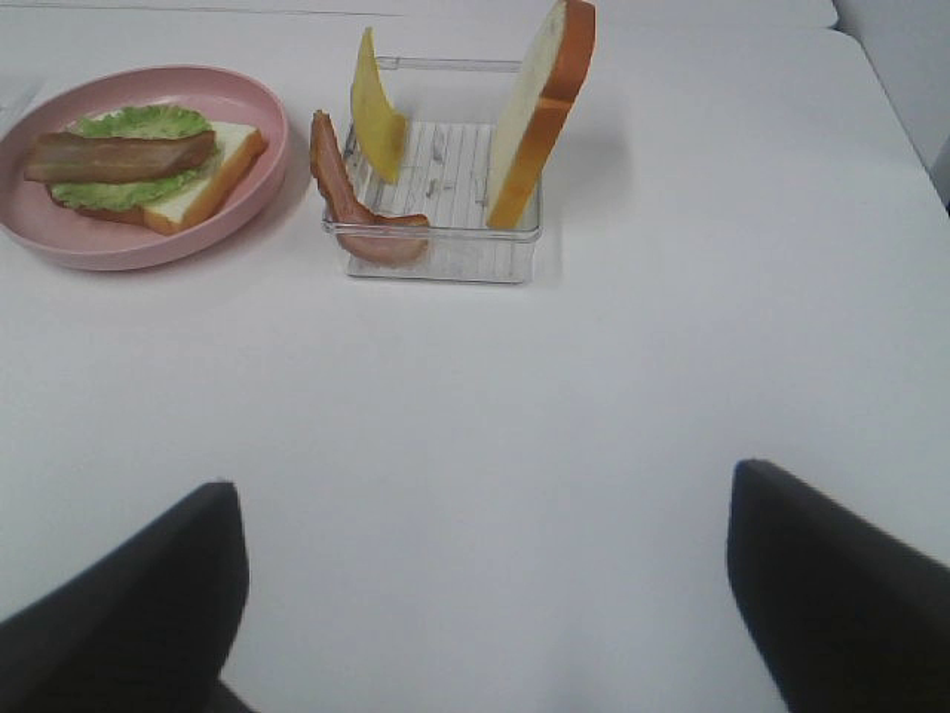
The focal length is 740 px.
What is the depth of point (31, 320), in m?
0.46
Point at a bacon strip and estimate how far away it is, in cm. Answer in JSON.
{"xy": [64, 156], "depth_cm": 51.1}
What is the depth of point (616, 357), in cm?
43.7
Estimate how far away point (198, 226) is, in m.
0.47
